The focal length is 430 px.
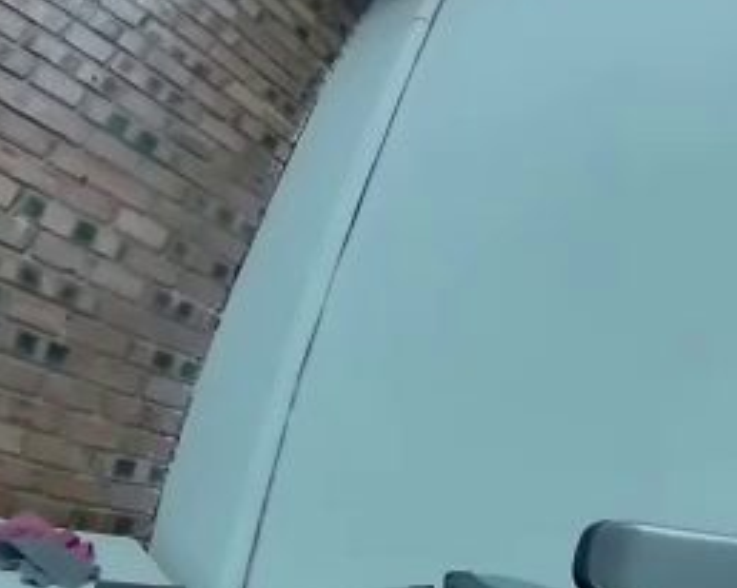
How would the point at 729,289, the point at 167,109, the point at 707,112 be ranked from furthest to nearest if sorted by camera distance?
the point at 167,109 → the point at 707,112 → the point at 729,289

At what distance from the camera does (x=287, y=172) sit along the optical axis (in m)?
1.160

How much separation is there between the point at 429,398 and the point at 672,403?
271 mm

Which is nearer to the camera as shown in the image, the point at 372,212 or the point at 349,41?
the point at 372,212

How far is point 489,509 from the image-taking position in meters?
0.378

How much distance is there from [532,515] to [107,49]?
1191mm

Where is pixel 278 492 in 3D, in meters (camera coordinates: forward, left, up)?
(0.599, 0.141, -0.291)

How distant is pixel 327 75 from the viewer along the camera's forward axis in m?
1.312

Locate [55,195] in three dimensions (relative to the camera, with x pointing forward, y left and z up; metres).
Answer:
(0.808, 0.631, 0.217)

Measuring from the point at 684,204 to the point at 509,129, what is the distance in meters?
0.311

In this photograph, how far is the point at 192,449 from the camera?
0.849 m

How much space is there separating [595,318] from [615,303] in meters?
0.025

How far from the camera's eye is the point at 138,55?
0.934 meters

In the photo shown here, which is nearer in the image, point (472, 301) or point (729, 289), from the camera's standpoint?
point (729, 289)

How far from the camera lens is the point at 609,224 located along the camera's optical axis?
0.440 metres

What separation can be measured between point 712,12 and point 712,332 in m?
0.520

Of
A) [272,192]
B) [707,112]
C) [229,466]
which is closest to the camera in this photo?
[707,112]

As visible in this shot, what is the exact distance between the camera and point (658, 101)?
47.0 cm

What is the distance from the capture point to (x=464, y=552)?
0.371 m

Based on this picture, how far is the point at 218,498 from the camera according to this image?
0.701m

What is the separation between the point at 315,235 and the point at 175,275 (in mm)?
355

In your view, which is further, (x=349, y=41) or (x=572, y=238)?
(x=349, y=41)

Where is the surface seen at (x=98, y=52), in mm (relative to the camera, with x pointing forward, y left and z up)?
(872, 601, 549)
